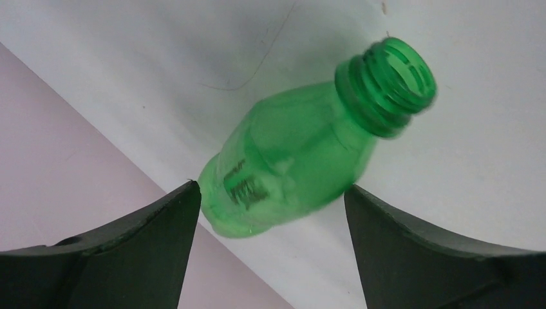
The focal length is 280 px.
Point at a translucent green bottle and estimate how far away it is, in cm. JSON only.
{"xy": [293, 151], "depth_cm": 10.9}
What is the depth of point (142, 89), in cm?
23.7
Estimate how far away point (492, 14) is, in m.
0.091
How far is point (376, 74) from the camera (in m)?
0.085
